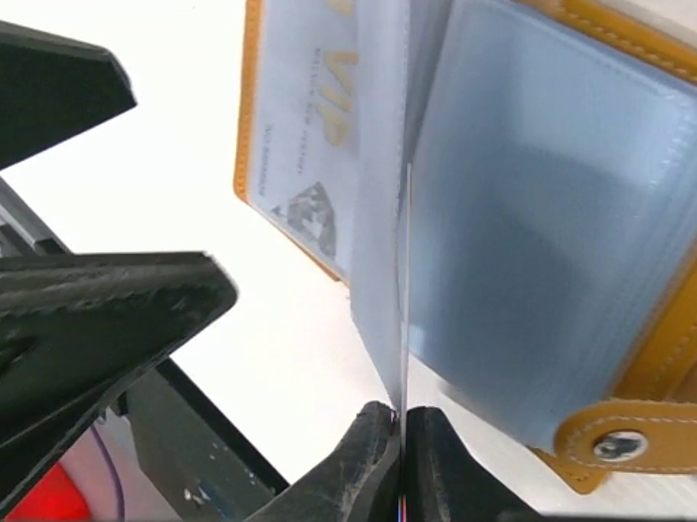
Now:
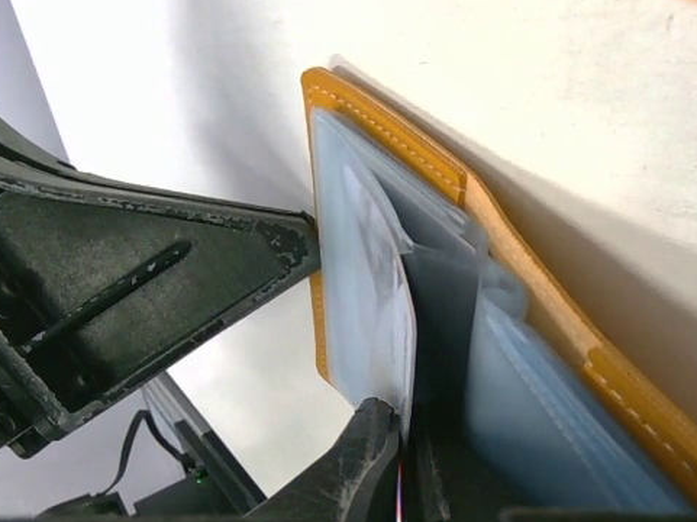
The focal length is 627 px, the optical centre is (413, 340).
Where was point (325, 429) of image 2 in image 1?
[227, 230]
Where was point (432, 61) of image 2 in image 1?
out of view
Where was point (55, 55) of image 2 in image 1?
out of view
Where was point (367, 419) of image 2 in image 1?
on the gripper
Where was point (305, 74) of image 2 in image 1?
out of view
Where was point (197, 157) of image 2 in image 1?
out of view
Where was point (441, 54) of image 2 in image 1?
out of view
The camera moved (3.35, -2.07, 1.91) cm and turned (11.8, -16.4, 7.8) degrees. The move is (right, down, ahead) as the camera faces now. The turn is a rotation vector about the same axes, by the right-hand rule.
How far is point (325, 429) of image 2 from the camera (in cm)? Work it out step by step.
In image 1: (227, 230)
Lens distortion: small
Without the rotation = (227, 230) rotated by (-11.8, 16.4, -7.8) degrees = (409, 375)
Disparity in x = 409 - 325 = 84 px
Pixels from centre = 409 - 413 = -4 px
Depth = (focal length · move right - pixels from centre · move ahead) / disparity = (627 · 3.35 - (-4) · 1.91) / 84 = (2100.45 - (-7.64)) / 84 = 2108.09 / 84 = 25.1 cm
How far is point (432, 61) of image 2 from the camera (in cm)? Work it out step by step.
In image 1: out of view, so can't triangulate
Depth by eye ≈ 12.1 cm
